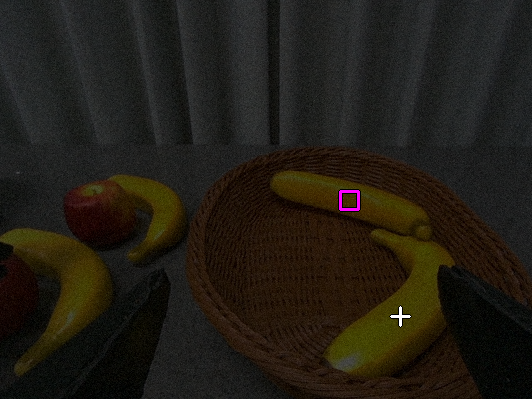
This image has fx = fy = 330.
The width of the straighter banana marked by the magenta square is 3.9 centimetres.
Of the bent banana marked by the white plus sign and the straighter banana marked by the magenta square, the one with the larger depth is the straighter banana.
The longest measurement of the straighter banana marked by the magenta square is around 17.9 centimetres.
